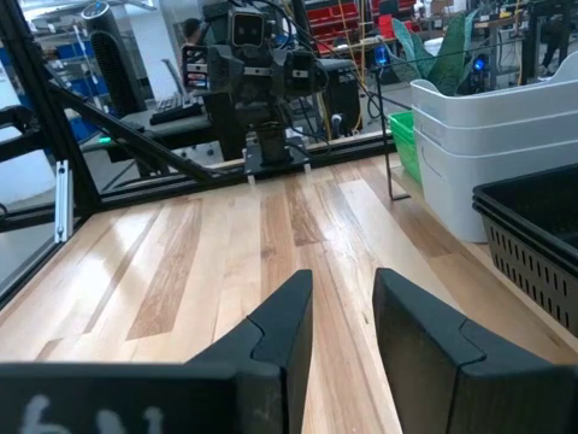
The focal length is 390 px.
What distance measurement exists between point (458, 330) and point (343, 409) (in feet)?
0.69

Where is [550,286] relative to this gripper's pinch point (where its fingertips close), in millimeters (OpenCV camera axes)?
(183, 33, 176)

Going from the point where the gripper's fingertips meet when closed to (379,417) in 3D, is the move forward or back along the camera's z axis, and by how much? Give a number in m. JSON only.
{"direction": "forward", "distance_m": 0.132}

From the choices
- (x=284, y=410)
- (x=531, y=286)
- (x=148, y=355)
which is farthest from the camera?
(x=148, y=355)

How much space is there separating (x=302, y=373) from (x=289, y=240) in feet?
1.37

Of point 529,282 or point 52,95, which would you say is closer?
point 529,282

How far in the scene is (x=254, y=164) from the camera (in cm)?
76.0

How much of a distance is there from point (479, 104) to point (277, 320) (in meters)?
0.35

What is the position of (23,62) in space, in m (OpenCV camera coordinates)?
(-0.440, -0.257, 0.664)

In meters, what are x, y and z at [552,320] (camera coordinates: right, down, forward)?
(0.205, 0.080, 0.292)

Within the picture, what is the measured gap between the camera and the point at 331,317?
335 millimetres

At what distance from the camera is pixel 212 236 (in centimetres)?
55.8

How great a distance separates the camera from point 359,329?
1.028ft

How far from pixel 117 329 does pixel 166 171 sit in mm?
460

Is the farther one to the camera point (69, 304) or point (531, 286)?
point (69, 304)

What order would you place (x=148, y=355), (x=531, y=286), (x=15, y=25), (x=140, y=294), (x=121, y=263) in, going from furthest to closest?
(x=15, y=25), (x=121, y=263), (x=140, y=294), (x=148, y=355), (x=531, y=286)

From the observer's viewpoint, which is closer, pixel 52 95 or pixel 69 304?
pixel 69 304

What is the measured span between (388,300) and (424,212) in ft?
1.42

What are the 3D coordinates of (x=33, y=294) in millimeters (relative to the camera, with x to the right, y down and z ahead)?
(-334, 102, 519)

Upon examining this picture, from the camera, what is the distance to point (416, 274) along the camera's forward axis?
1.234 ft

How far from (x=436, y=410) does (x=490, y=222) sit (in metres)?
0.32

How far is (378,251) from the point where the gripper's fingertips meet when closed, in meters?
0.32

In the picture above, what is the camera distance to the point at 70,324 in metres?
0.44

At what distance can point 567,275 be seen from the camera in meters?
0.26

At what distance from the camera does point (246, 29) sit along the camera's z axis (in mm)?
547

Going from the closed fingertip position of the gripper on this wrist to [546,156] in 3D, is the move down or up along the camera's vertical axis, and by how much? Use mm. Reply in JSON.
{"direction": "up", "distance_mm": 78}

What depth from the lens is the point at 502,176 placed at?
0.38 m
